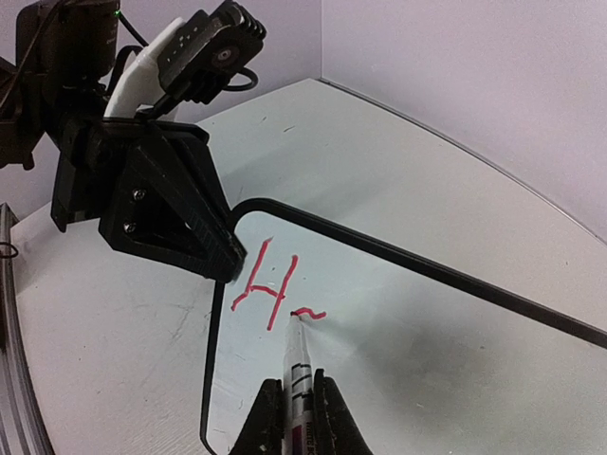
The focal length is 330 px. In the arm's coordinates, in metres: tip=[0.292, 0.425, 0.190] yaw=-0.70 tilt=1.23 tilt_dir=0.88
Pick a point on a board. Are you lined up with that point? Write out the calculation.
Board: pixel (441, 362)
Going straight down, the gripper lands at: (307, 448)
Error right in the picture: about 0.056 m
Error up in the picture: about 0.013 m
Picture right, in the arm's axes = (cos(yaw), sin(yaw)) = (cos(-0.70), sin(-0.70)) = (0.765, -0.644)
Picture up, in the arm's axes = (-sin(yaw), cos(yaw)) = (0.644, 0.765)
Move = error right * picture right + error up * picture up = 0.056 * (0.765, -0.644) + 0.013 * (0.644, 0.765) = (0.051, -0.026) m
New position = tip + move = (0.292, 0.425) + (0.051, -0.026) = (0.343, 0.399) m
Length of the move = sqrt(0.051^2 + (-0.026)^2) = 0.057 m
Lined up (within 0.02 m)? 0.057 >= 0.02, so no
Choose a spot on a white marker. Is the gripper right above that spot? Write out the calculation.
White marker: pixel (298, 379)
Going straight down, the gripper lands at: (307, 448)
Error right in the picture: about -0.002 m
Error up in the picture: about 0.002 m
Picture right, in the arm's axes = (cos(yaw), sin(yaw)) = (cos(-0.70), sin(-0.70)) = (0.765, -0.644)
Picture up, in the arm's axes = (-sin(yaw), cos(yaw)) = (0.644, 0.765)
Move = error right * picture right + error up * picture up = -0.002 * (0.765, -0.644) + 0.002 * (0.644, 0.765) = (0.000, 0.003) m
New position = tip + move = (0.292, 0.425) + (0.000, 0.003) = (0.292, 0.428) m
Length of the move = sqrt(0.000^2 + 0.003^2) = 0.003 m
Lined up (within 0.02 m)? 0.003 < 0.02, so yes
